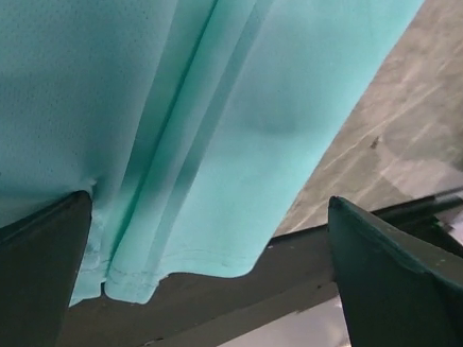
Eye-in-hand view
How far does the hand have to reach forward to get level with the cloth at (164, 55)? Tell me briefly. 2.4 cm more.
Compute the lateral displacement of the cloth at (164, 55) from the center of the fingertips. Tell me briefly. Something like 1.2 cm left.
